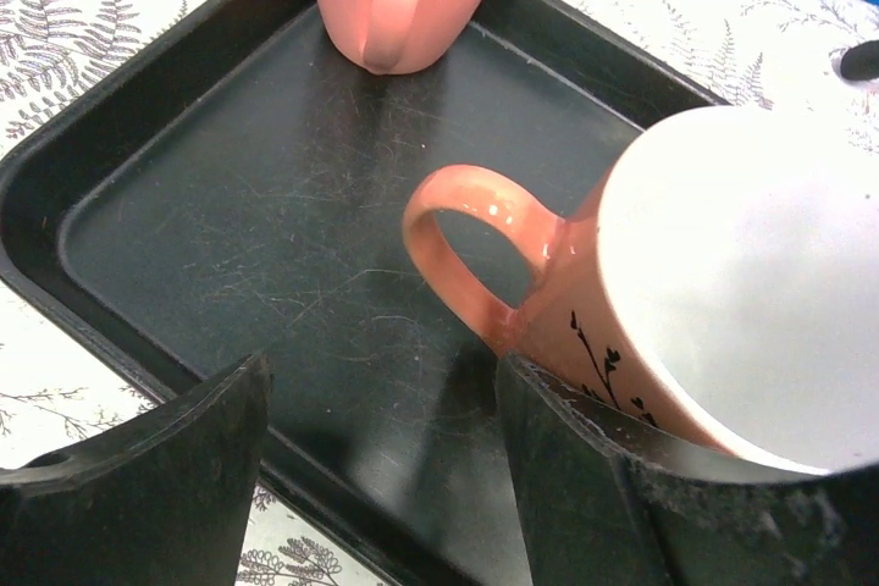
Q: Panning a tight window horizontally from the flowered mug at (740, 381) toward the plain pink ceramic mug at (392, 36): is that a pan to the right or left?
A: Left
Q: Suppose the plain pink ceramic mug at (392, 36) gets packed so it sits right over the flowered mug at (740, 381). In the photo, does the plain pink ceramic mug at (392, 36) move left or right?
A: Right
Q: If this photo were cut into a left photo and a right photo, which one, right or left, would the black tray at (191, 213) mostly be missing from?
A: Right
